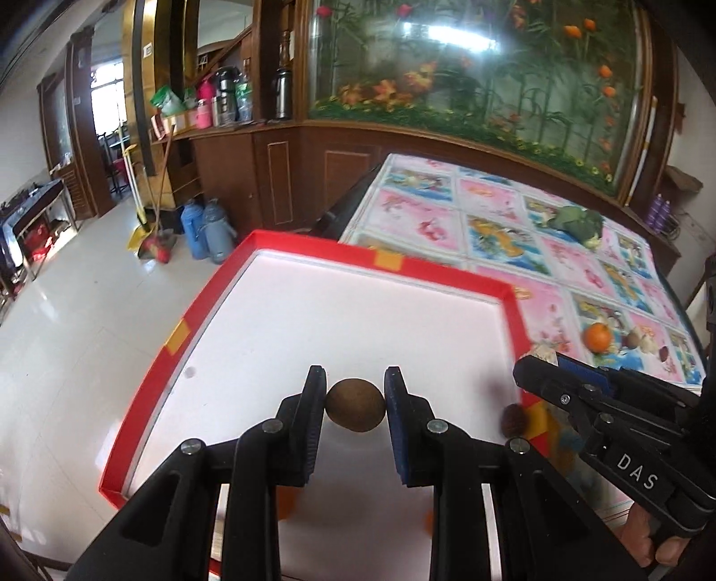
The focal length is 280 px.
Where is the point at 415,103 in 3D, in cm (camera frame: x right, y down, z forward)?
(28.5, -94.6, 103.5)

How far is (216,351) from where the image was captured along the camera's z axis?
187mm

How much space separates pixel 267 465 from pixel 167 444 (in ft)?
0.423

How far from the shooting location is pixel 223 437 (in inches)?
5.68

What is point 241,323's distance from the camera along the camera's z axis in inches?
8.18

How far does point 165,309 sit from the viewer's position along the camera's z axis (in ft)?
4.010

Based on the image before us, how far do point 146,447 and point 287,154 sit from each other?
56.59 inches

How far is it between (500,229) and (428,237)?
5.91 inches

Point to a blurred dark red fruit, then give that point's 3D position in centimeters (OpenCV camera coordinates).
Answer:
(514,419), at (11.2, 8.3, 15.9)

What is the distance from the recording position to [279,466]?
6.7 cm

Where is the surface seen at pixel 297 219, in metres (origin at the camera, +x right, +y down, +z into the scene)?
(-0.337, -0.489, 1.552)

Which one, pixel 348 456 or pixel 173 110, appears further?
pixel 173 110

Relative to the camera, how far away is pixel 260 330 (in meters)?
0.205

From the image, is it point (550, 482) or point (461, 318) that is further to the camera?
point (461, 318)

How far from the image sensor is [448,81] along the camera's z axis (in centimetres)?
91.9

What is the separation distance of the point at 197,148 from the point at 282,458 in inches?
65.81

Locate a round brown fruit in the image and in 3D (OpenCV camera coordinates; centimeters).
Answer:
(355, 404), at (0.0, 4.5, 11.5)

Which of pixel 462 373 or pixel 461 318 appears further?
pixel 461 318

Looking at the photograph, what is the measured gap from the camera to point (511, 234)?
1.264ft

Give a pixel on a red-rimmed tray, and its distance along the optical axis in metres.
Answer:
[286,250], 0.266 metres
